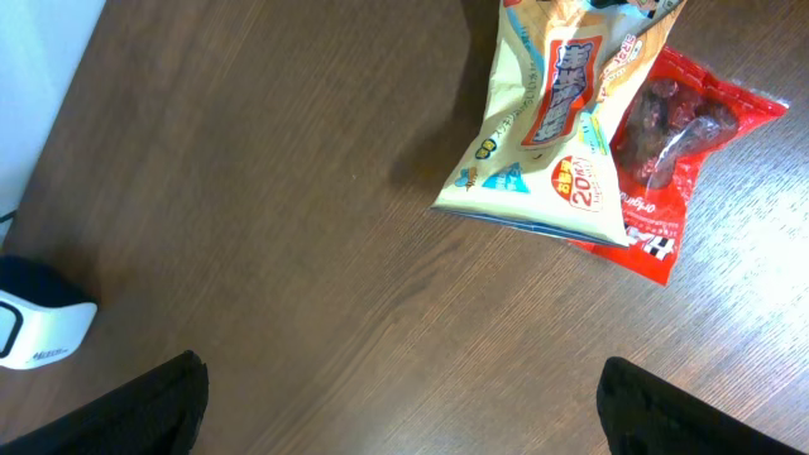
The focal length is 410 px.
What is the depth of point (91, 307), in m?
0.460
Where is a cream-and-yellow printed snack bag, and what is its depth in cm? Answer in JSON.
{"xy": [532, 182], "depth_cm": 27.3}
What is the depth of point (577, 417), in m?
0.380
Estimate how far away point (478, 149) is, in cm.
31.1
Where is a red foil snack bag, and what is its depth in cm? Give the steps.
Location: (692, 111)
Edges: (618, 262), (724, 81)
Size in the image = sqrt((724 - 618)^2 + (262 - 81)^2) = 210 px
Physical size: about 14.4 cm
Distance from the camera = focal length * physical size / size in the image = 410 * 14.4 / 210 = 28.1 cm
